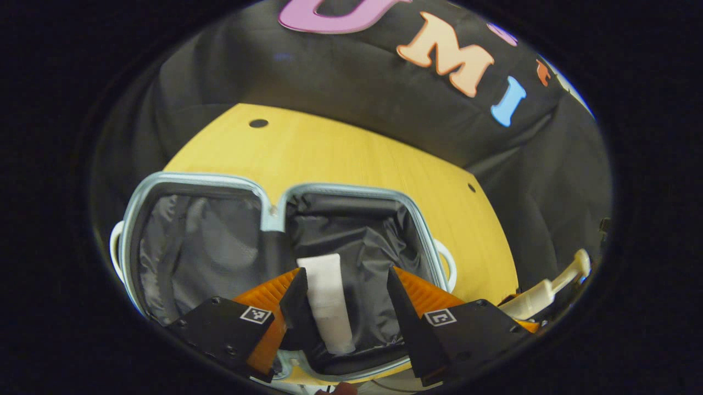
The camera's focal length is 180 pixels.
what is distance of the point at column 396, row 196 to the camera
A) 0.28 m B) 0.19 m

A

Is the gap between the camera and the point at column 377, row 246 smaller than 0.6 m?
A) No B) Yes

B

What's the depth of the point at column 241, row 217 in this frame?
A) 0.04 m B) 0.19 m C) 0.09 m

B

